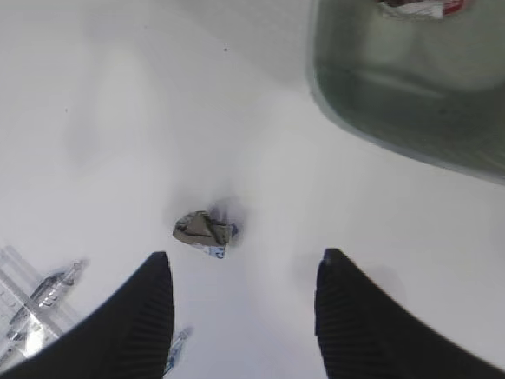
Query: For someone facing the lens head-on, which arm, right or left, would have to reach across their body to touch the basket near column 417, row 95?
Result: Right
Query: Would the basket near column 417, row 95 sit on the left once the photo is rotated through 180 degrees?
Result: Yes
